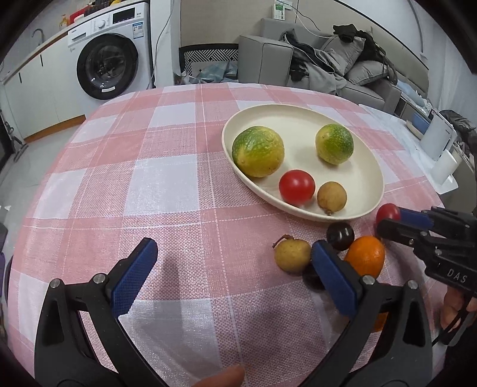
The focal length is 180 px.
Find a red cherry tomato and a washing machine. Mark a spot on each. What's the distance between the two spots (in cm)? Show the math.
Red cherry tomato: pixel (297, 184), depth ≈ 14.1 cm
Washing machine: pixel (110, 55), depth ≈ 82.8 cm
Difference across the image ≈ 131.9 cm
Depth difference = 82.8 − 14.1 = 68.7 cm
Total distance = √(difference across the image² + depth difference²) = √(131.9² + 68.7²) = 148.7 cm
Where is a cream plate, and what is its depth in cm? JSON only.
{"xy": [360, 175], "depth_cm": 19.0}
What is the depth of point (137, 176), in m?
0.174
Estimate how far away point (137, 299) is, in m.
0.099
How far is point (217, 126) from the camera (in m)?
0.244
